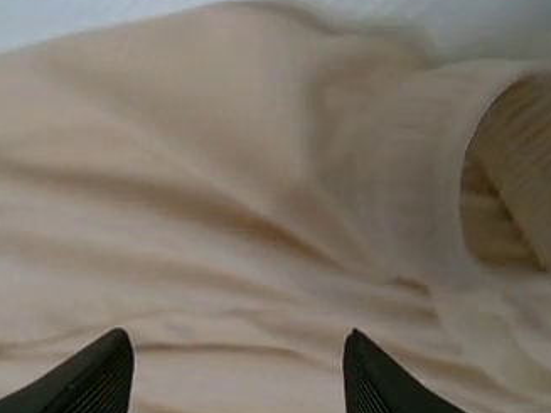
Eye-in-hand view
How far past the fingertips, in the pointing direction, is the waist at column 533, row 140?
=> 6.1 centimeters
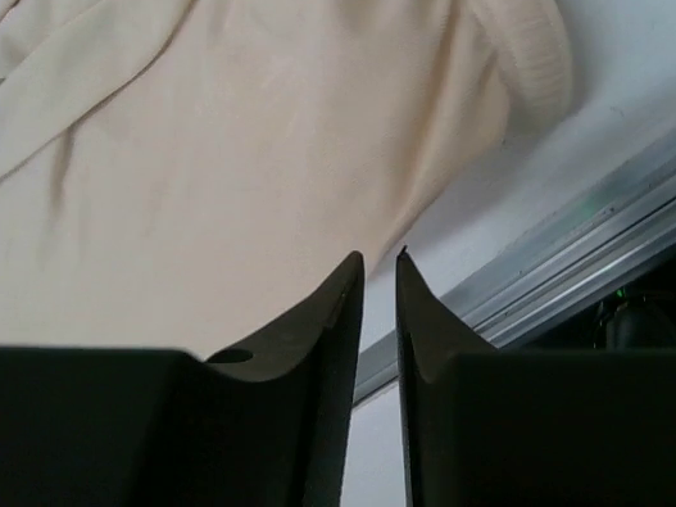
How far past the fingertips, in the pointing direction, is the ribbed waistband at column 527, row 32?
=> 12.8 centimeters
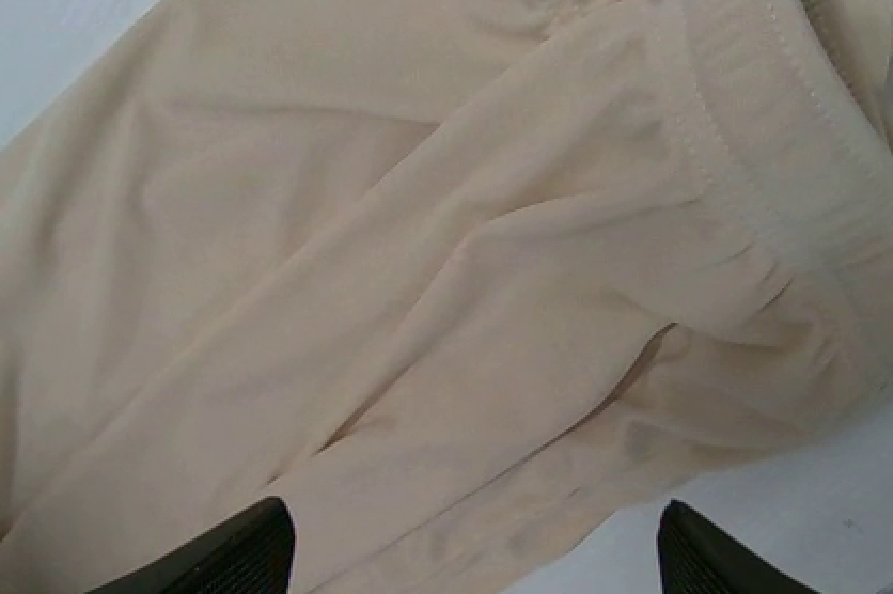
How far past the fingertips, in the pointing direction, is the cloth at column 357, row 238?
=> 13.4 centimeters
